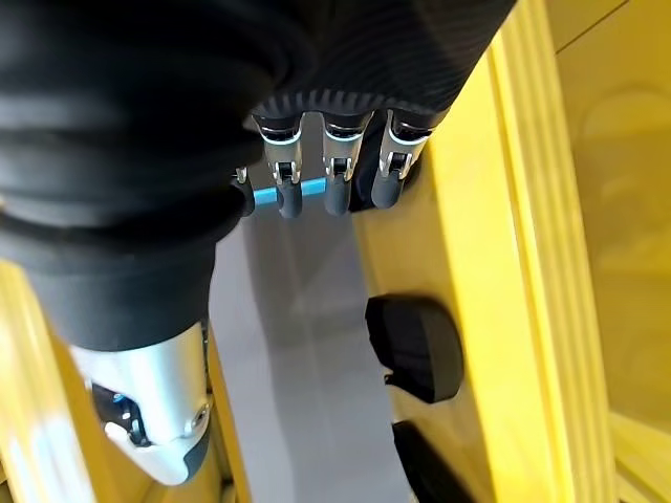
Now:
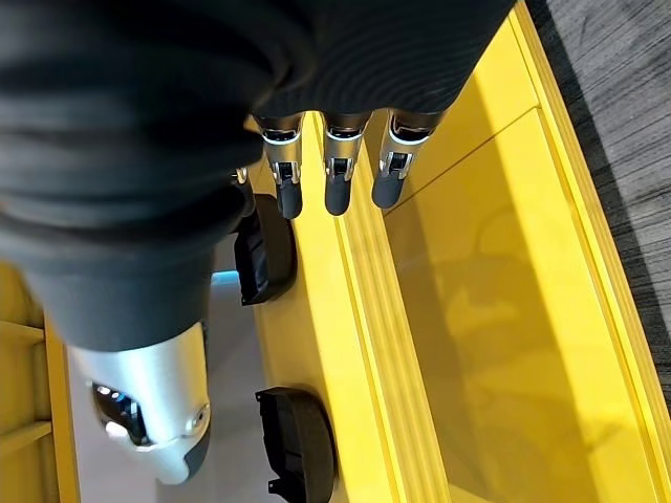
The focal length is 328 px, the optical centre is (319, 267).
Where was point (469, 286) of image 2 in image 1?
[619, 174]
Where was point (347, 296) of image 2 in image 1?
[502, 192]
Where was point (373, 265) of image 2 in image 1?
[540, 151]
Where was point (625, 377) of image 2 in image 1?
out of view
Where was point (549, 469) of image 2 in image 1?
out of view
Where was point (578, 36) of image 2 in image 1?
out of view
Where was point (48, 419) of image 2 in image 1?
hidden
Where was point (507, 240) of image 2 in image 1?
out of view
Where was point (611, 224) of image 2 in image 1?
out of view
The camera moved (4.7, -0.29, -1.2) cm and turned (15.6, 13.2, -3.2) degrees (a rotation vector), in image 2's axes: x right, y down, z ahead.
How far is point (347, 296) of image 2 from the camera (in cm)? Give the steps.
In image 1: (502, 192)
Lens distortion: small
Without the rotation = (502, 192) rotated by (-15.6, -13.2, 3.2) degrees = (411, 293)
Parallax in x = 411 - 347 = 64 px
Pixels from centre = 411 - 319 = 92 px
Depth = (focal length × move right - pixels from centre × move ahead) / parallax = (328 × 4.7 - 92 × (-1.2)) / 64 = (1541.6 - (-110.4)) / 64 = 1652 / 64 = 25.8 cm
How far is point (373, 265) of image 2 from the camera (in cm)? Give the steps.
In image 1: (540, 151)
Lens distortion: small
Without the rotation = (540, 151) rotated by (-15.6, -13.2, 3.2) degrees = (439, 261)
Parallax in x = 439 - 373 = 66 px
Pixels from centre = 439 - 319 = 120 px
Depth = (focal length × move right - pixels from centre × move ahead) / parallax = (328 × 4.7 - 120 × (-1.2)) / 66 = (1541.6 - (-144)) / 66 = 1685.6 / 66 = 25.5 cm
